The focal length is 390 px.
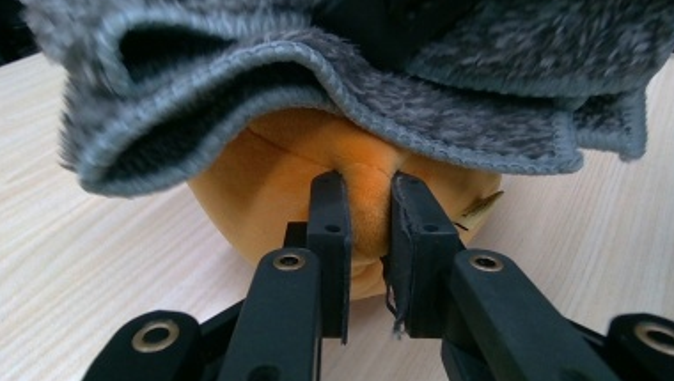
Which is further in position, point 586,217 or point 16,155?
point 16,155

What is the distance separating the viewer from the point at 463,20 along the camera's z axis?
9.7 cm

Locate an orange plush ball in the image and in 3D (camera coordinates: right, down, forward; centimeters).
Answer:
[258,185], at (-2.1, -0.1, 10.3)

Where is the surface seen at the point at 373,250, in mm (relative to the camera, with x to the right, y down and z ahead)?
(9, 14, 93)

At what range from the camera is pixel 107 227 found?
20.7 centimetres

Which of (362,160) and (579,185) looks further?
(579,185)

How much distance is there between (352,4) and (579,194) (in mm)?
196

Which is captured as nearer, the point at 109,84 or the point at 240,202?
the point at 109,84

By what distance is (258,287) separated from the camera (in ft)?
0.210

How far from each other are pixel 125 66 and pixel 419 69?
0.231 feet

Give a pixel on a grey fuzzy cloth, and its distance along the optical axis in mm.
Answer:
[488, 69], 100 mm

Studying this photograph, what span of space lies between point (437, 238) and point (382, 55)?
51 millimetres

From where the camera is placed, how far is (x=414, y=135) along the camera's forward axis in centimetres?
10.1

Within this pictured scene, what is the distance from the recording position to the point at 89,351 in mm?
160

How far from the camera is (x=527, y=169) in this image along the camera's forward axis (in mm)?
102

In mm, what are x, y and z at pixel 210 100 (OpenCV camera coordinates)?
(-28, -20, 83)

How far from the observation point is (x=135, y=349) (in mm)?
55

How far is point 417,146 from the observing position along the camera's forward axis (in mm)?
102

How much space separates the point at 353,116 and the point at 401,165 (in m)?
0.017
